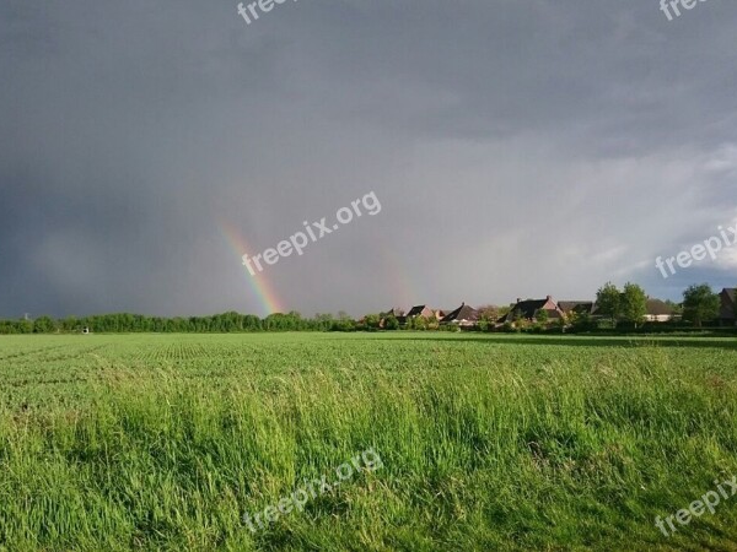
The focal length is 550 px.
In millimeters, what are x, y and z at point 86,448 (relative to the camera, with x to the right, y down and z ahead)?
(-3667, 2249, 6988)

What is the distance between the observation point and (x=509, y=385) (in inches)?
354

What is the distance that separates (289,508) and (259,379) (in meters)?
13.6

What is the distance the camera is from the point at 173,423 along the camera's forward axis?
7.37 meters

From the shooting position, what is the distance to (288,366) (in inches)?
1094

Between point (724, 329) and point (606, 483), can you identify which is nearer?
point (606, 483)

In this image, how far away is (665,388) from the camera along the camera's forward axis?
959cm

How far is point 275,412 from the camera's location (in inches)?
307

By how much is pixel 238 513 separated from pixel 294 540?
77 centimetres

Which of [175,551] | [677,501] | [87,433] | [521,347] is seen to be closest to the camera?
[175,551]

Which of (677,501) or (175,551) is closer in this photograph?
(175,551)

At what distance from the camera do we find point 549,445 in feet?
24.7

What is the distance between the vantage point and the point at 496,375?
995cm

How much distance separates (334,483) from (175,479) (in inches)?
74.4

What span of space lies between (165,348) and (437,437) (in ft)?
162

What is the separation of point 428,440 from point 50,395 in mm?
13101

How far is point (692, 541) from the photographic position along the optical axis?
493 centimetres

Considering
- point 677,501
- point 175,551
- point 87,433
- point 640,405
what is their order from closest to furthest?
1. point 175,551
2. point 677,501
3. point 87,433
4. point 640,405

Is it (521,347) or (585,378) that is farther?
(521,347)

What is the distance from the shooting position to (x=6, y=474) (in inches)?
242

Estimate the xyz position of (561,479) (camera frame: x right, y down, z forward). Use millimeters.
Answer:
(2202, 2329, 6431)

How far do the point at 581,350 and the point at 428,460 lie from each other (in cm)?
3237

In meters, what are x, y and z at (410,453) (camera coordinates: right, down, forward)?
(0.52, 2.22, 6.93)
